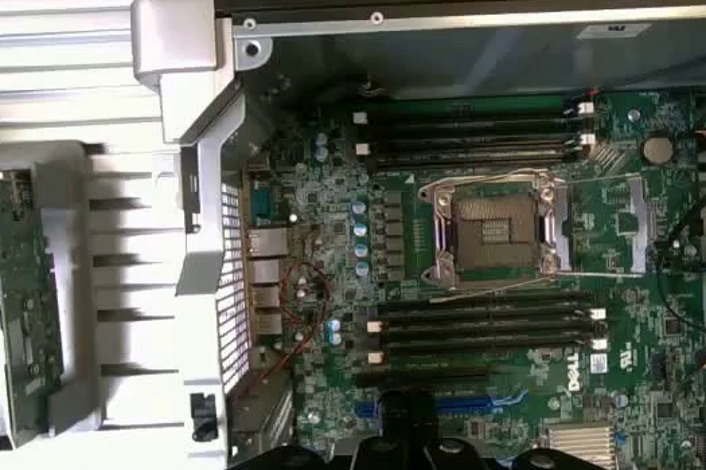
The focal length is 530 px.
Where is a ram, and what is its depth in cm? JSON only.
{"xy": [24, 288], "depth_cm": 31.7}
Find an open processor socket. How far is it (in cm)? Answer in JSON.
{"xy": [495, 232], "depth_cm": 35.7}
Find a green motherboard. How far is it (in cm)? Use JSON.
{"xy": [342, 261], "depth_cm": 35.9}
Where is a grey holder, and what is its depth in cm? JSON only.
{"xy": [74, 391], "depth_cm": 36.1}
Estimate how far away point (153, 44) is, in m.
0.208
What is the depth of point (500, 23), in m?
0.216
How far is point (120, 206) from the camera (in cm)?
37.6
